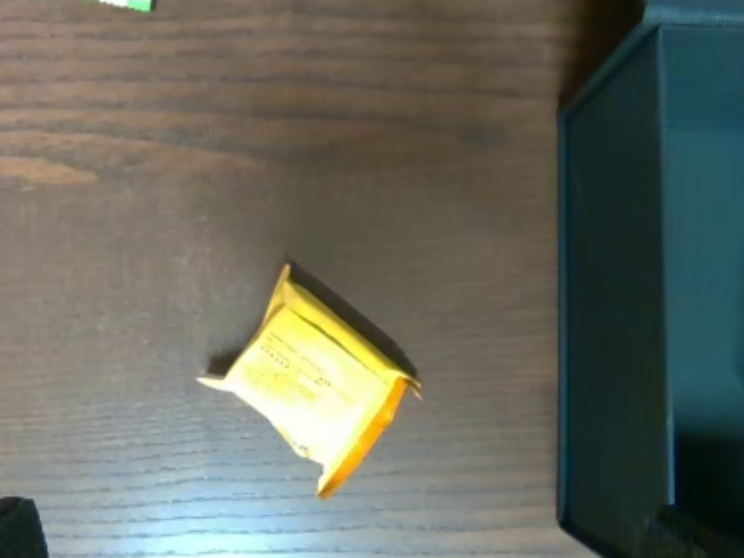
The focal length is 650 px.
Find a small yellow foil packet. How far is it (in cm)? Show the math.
Location: (311, 374)
Edge pixels: (255, 337), (374, 442)
Apparent size = sqrt((374 - 255)^2 + (442 - 337)^2) = 159 px
Real size ≈ 6.1 cm
Distance from the camera = focal length * real size / apparent size = 650 * 6.1 / 159 = 24.9 cm
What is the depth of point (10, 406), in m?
0.271
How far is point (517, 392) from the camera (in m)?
0.276
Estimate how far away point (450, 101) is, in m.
0.286
